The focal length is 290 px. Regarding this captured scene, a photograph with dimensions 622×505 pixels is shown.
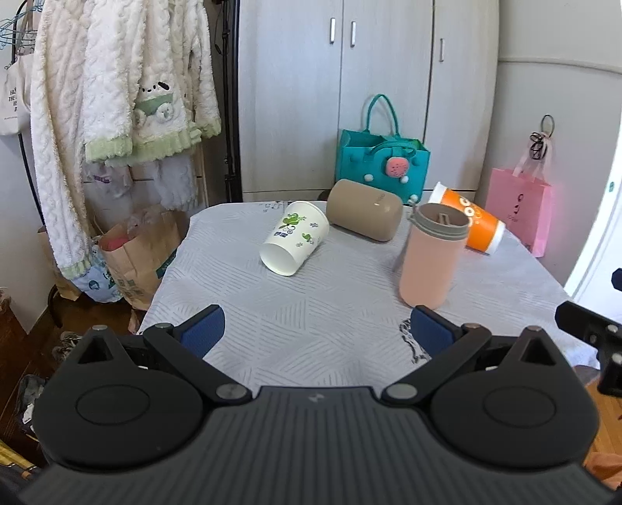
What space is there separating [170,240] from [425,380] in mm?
1135

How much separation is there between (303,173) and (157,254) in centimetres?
62.0

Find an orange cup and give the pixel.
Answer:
(474, 223)

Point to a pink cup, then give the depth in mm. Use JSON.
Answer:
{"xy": [430, 258], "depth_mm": 279}

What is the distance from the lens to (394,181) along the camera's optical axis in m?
0.907

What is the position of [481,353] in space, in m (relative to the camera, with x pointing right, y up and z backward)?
(0.054, -0.037, -0.078)

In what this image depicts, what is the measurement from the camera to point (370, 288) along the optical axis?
353 millimetres

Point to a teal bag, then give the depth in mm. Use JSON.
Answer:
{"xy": [383, 163], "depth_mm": 877}

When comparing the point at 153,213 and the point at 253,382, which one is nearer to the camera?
the point at 253,382

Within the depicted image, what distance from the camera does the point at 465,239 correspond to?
269mm

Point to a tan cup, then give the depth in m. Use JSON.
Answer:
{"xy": [364, 216], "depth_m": 0.424}

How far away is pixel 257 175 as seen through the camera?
40.62 inches

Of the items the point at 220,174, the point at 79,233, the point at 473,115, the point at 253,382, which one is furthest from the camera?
the point at 220,174

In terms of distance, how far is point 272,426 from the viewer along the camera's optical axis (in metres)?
0.049

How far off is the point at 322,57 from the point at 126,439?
1047 millimetres

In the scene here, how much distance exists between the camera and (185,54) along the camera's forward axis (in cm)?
67.4

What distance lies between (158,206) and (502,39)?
164.8 cm

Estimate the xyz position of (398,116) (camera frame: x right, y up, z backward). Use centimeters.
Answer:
(31.4, 46.5, -99.3)

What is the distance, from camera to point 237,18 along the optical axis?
72.9cm

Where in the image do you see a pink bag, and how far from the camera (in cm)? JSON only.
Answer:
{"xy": [521, 210], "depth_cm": 85.2}

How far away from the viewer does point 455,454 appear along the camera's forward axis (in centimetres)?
3.9

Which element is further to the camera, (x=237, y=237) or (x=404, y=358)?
(x=237, y=237)

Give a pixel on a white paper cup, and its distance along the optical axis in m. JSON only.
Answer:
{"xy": [294, 243], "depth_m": 0.345}
